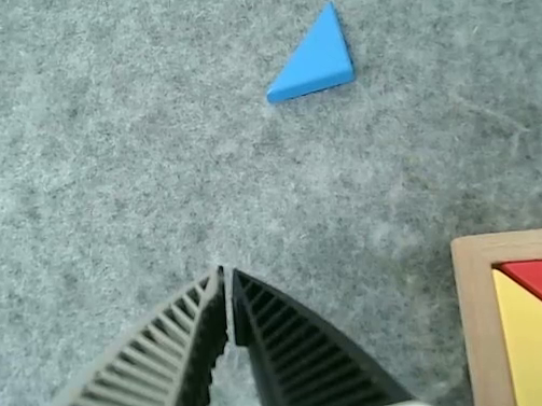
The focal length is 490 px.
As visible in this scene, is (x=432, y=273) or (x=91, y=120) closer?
(x=432, y=273)

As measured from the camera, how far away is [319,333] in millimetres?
100

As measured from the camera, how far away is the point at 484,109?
0.551 ft

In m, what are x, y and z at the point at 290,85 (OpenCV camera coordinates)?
(0.007, -0.044, 0.182)

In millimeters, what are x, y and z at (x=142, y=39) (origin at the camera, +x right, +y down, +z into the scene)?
(-53, -68, 205)

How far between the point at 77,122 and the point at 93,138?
0.036ft

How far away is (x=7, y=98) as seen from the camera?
211 mm

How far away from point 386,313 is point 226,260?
0.058 meters

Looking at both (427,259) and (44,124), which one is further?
(44,124)

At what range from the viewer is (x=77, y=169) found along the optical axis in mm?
195

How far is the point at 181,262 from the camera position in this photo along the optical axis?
0.578ft

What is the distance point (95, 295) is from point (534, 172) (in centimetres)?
15.9

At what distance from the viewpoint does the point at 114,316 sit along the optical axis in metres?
0.176

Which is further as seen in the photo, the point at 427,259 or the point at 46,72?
the point at 46,72

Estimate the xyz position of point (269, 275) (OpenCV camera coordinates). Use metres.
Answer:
(0.000, 0.025, 0.169)

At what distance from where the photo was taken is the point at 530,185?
0.159 metres

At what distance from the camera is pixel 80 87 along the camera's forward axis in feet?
0.672

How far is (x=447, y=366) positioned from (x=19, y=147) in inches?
7.20

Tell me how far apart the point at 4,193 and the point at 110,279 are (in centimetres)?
6.1

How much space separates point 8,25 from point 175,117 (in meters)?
0.096

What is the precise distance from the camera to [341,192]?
0.171 metres
